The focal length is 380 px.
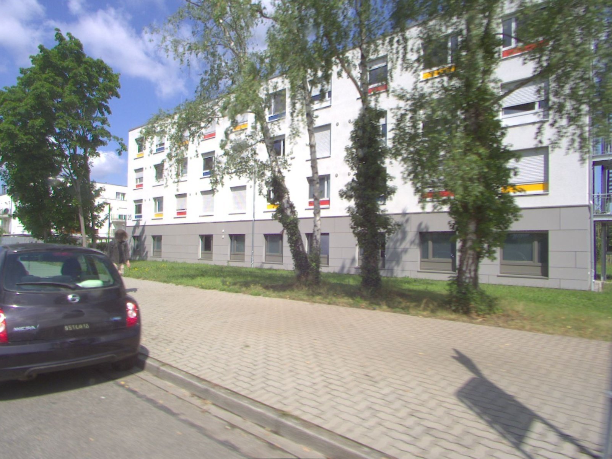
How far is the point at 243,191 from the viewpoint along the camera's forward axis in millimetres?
25998

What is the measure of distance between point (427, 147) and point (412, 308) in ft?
10.8

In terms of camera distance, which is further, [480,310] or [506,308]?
[506,308]

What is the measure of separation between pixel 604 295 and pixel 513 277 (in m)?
3.32

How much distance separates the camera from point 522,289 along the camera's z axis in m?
14.0

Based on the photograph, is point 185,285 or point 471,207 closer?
point 471,207

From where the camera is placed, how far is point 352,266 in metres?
20.3

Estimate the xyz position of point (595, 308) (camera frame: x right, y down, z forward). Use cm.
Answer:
(722, 190, 978)

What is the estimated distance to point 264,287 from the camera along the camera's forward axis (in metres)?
11.7

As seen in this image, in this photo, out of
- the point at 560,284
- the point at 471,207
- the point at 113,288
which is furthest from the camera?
the point at 560,284

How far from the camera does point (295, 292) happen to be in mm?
10634

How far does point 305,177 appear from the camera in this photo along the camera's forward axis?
2258cm

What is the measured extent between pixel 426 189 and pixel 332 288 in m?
4.97

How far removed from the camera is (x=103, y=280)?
434 cm

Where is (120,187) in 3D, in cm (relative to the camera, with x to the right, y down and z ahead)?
(-3459, -757, 6815)

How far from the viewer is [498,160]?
7.40m

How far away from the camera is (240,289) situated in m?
10.8

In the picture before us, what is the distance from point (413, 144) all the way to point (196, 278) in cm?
993

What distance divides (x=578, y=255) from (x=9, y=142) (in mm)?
27893

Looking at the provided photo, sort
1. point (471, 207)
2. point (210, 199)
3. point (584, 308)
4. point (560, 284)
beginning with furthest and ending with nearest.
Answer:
1. point (210, 199)
2. point (560, 284)
3. point (584, 308)
4. point (471, 207)

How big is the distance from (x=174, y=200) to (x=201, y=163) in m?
4.30

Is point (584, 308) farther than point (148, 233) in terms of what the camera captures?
No

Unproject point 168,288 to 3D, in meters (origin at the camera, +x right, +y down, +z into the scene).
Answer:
(-4.28, 1.77, 11.40)
